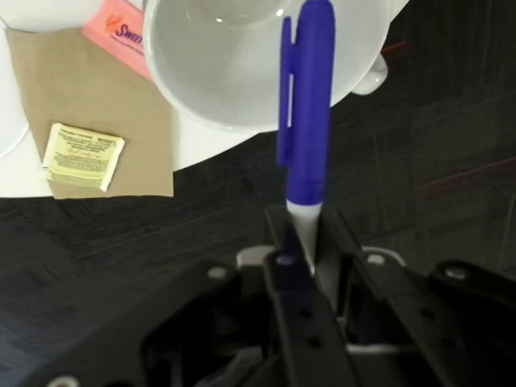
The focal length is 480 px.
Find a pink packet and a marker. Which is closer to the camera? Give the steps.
Pink packet: pixel (112, 29), depth ~ 31.4 cm
Marker: pixel (307, 55), depth ~ 14.5 cm
Depths: 14.5 < 31.4
Answer: marker
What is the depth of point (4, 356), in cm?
239.4
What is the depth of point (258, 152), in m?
1.527
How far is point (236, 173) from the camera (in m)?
1.588
